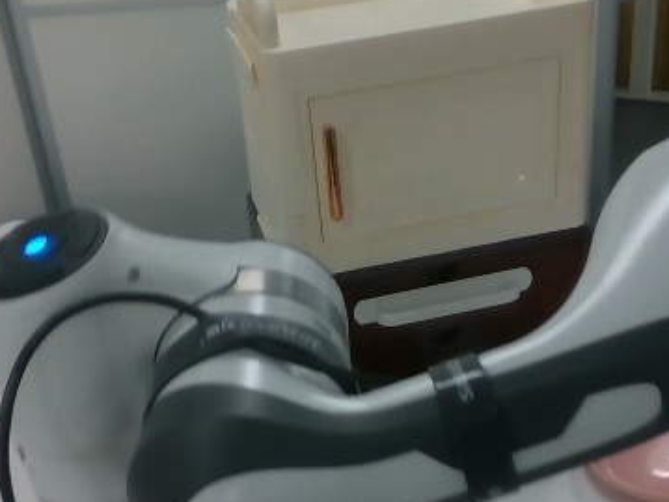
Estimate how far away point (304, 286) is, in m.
0.539
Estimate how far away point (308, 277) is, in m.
0.547
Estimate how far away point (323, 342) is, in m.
0.517
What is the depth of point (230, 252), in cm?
54.4
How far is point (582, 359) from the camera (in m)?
0.457
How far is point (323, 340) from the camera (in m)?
0.518
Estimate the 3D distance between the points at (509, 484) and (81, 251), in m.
0.215
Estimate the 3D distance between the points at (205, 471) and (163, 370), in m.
0.075
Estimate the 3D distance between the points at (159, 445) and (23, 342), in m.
0.091
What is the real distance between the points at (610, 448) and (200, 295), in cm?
19.7
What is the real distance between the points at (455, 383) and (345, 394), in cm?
6.4
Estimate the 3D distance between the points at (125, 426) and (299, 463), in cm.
12.6
